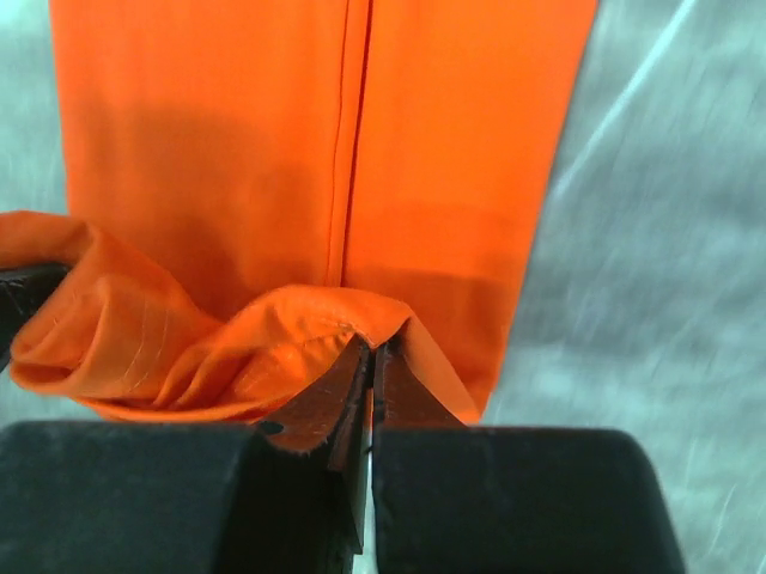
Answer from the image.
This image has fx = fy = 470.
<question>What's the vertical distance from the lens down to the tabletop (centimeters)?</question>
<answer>18.6</answer>
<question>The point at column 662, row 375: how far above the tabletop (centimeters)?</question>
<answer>0.0</answer>
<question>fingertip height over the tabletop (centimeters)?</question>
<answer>5.3</answer>
